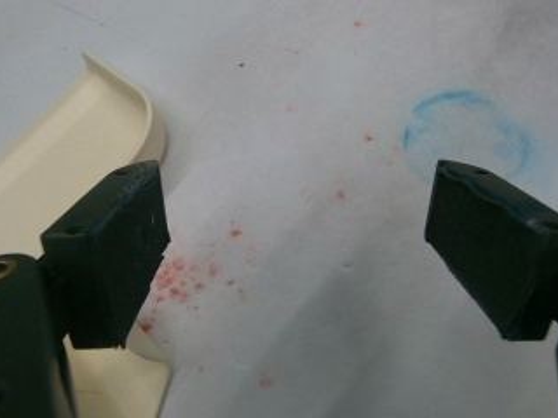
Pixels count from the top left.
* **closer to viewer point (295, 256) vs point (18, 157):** point (295, 256)
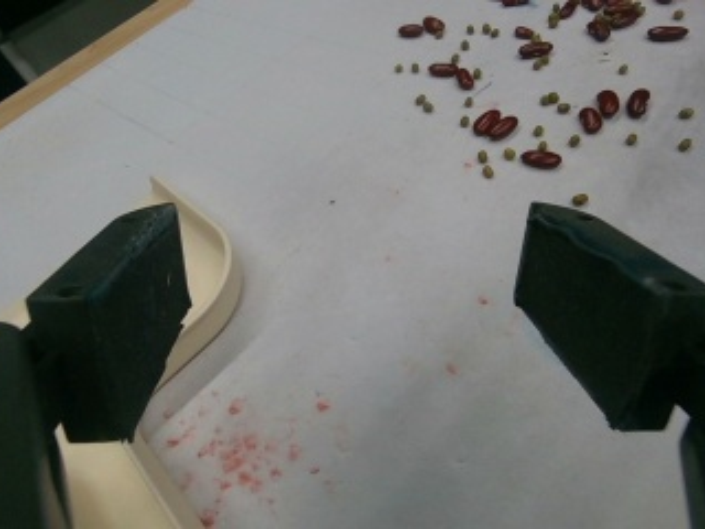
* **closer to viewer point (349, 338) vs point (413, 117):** point (349, 338)
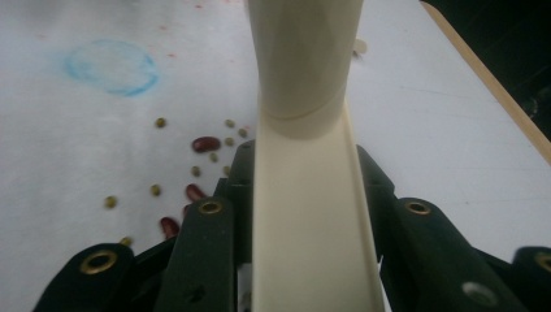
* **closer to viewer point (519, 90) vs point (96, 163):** point (96, 163)
